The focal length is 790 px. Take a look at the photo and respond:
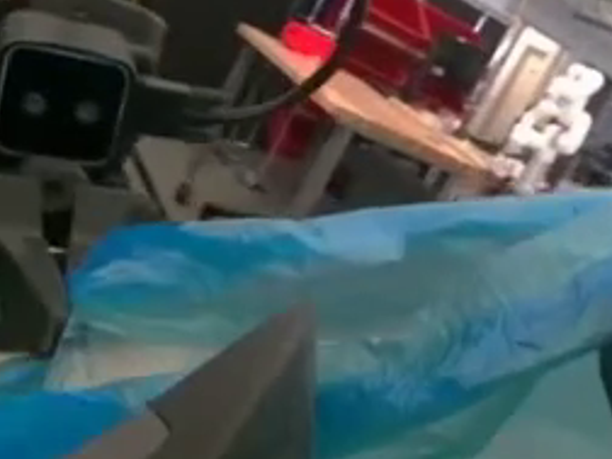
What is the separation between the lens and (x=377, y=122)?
3050mm

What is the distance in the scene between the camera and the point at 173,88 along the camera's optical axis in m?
0.319

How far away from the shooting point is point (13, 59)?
0.287 metres

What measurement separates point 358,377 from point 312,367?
0.40 inches

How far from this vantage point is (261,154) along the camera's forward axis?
4.565 metres

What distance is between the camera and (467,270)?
0.378 ft

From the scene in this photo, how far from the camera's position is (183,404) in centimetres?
7.8

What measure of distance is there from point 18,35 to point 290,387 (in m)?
0.240

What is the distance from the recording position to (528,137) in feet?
11.109

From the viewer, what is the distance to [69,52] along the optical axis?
0.954 feet

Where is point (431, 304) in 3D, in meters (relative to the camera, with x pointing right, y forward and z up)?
(0.018, 0.114, -0.011)

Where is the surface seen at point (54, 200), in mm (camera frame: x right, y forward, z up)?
(-89, 292, 11)

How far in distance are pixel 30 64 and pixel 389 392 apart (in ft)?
0.743

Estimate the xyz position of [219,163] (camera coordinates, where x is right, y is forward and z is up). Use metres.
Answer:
(-0.496, 4.711, 0.392)

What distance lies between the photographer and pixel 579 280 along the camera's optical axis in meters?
0.100
